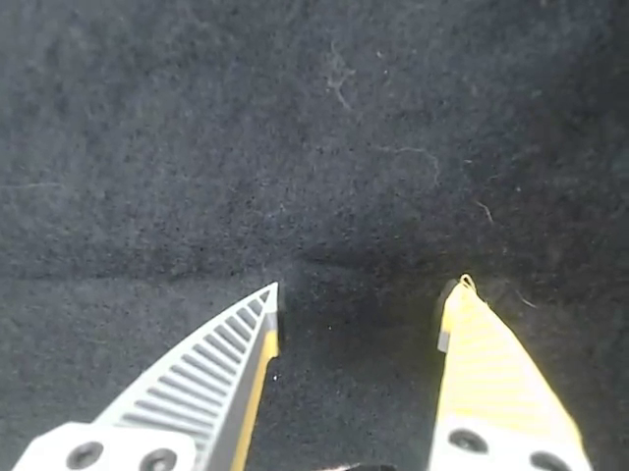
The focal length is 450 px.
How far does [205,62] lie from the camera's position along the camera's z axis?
4.46 inches

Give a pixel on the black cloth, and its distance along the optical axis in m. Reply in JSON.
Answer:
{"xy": [294, 129], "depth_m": 0.117}

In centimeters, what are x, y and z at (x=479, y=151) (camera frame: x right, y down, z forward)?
(4.5, -2.0, 11.5)

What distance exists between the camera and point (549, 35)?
0.105 meters

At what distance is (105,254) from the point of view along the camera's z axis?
0.437ft

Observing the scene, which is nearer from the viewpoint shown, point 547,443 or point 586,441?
point 547,443

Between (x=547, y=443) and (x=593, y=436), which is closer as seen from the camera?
(x=547, y=443)

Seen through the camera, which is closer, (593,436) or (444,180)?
(444,180)

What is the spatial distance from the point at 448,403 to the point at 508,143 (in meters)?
0.066

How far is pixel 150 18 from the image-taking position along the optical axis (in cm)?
11.1

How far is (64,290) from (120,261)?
22 millimetres

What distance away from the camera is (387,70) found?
110mm

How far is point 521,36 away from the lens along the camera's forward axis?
106mm

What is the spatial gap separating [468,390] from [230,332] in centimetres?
5.3

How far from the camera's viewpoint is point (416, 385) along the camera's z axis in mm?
138

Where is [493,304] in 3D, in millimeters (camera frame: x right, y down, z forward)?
(54, 21, 128)

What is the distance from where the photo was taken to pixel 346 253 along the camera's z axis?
12.7 centimetres

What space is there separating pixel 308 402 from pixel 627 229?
104 millimetres
